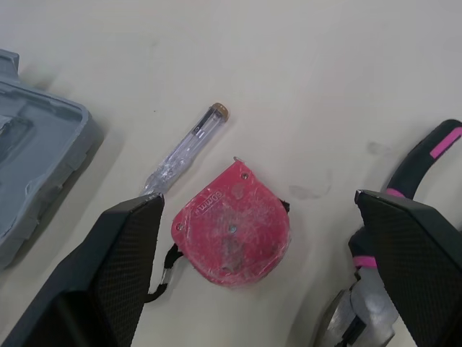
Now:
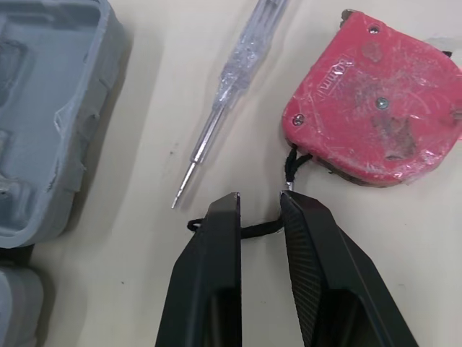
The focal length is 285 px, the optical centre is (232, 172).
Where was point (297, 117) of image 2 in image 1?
[179, 224]
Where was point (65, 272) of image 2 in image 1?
out of view
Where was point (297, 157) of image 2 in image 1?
[177, 252]
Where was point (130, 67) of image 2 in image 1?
[94, 156]
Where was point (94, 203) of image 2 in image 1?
[36, 250]
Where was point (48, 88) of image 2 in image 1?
[35, 158]
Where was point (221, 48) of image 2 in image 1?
[157, 158]
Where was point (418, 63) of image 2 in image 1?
[261, 207]
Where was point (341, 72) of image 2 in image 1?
[215, 200]
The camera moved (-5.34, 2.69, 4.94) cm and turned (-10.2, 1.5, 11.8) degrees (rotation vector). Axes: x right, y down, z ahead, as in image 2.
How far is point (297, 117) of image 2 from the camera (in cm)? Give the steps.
Match in image 1: (179, 224)
Lens distortion: small
Corrected for the turn = (179, 224) rotated by (10.2, -1.5, -11.8) degrees = (179, 183)
Disparity in x = 179 - 297 = -118 px
Pixels from centre = 179 - 232 = -53 px
Depth = (focal length × move right - pixels from centre × move ahead) / disparity = (285 × (-5.34) - (-53) × 4.94) / (-118) = (-1521.9 - (-261.82)) / (-118) = -1260.08 / (-118) = 10.7 cm
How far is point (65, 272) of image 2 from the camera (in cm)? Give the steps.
Match in image 1: out of view, so can't triangulate
Depth by eye ≈ 12.3 cm
